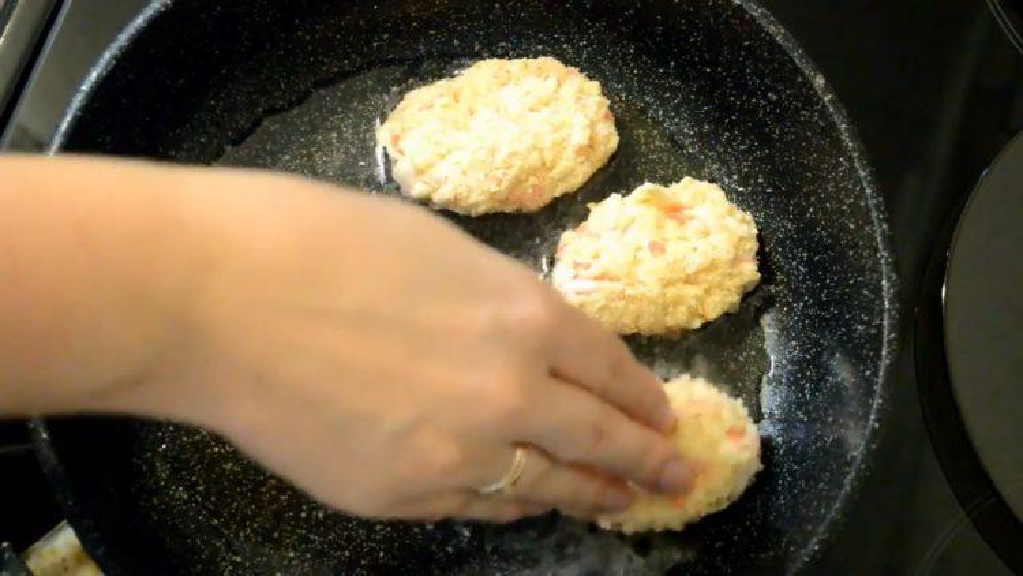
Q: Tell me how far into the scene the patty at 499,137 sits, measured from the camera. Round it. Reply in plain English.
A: 52 cm from the camera.
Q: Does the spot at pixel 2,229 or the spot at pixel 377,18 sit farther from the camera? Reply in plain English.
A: The spot at pixel 377,18 is more distant.
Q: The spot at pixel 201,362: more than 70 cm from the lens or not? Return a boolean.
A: False
